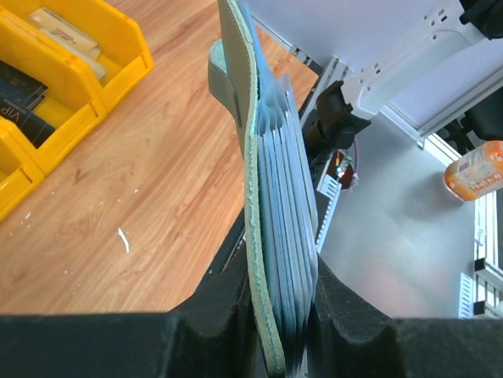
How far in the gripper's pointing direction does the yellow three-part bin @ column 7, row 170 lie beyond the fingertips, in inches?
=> 8.1 in
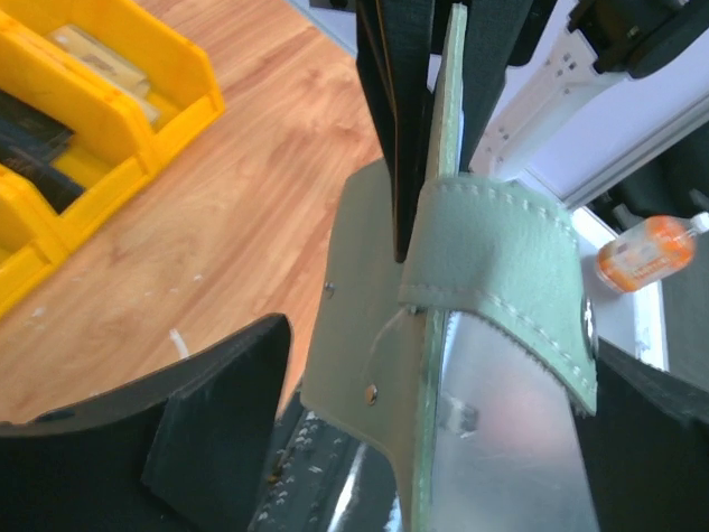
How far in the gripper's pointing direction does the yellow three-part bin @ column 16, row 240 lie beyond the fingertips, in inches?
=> 6.4 in
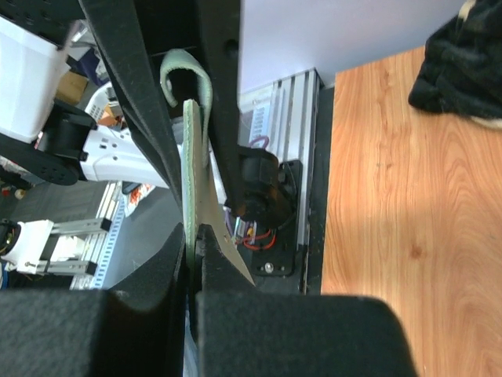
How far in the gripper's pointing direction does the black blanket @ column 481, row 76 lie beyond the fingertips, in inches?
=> 10.4 in
